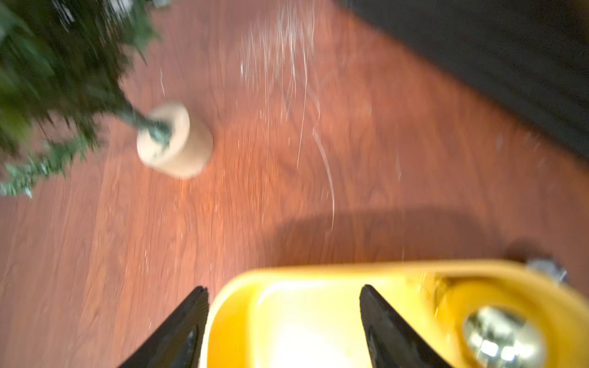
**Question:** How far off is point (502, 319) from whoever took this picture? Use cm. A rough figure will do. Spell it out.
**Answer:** Fourteen centimetres.

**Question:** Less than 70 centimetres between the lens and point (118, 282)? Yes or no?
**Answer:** Yes.

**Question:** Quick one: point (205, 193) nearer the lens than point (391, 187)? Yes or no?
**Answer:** No.

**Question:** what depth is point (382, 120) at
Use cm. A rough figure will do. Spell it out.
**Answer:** Twenty-two centimetres.

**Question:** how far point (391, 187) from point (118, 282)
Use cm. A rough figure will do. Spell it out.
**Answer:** Thirty-five centimetres.

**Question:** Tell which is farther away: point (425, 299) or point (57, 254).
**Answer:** Point (57, 254).

